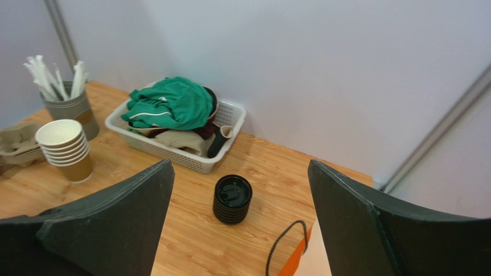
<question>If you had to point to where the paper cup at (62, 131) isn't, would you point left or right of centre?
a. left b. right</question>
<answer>b</answer>
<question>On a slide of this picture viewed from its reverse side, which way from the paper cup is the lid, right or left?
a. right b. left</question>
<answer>b</answer>
